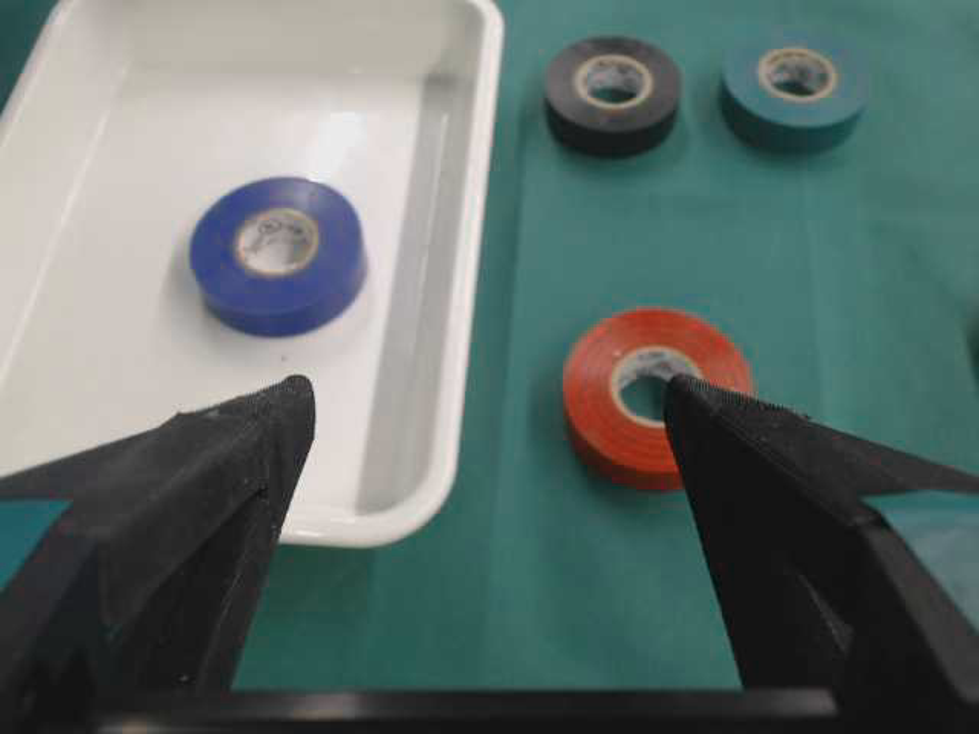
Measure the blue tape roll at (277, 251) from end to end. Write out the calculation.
Real size ≈ 7.3 cm
Opposite edges: (192, 271), (361, 243)
Apparent size = √((361 - 192)² + (271 - 243)²) = 171 px
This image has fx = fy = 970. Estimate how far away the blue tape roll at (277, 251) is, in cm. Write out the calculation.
Distance from the camera = focal length × real size / apparent size = 970 × 7.3 / 171 = 41.4 cm
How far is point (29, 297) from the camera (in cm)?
43.7
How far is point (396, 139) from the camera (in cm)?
48.5
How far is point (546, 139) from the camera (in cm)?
48.2
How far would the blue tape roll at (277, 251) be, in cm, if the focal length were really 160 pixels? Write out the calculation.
Distance from the camera = focal length × real size / apparent size = 160 × 7.3 / 171 = 6.8 cm
